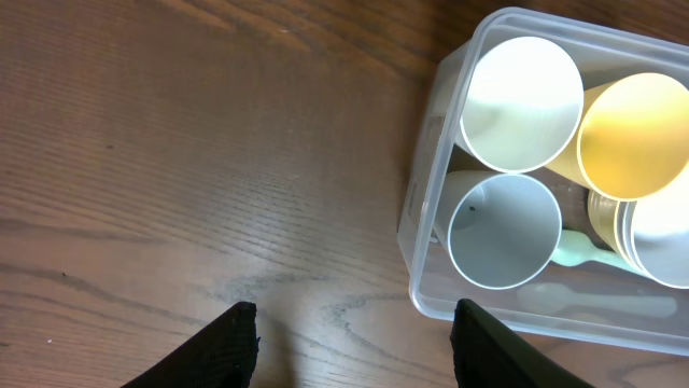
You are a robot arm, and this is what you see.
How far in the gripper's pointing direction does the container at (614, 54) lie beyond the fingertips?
15.0 centimetres
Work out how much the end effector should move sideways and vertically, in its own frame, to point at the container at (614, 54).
Right 15.9 centimetres / up 5.6 centimetres
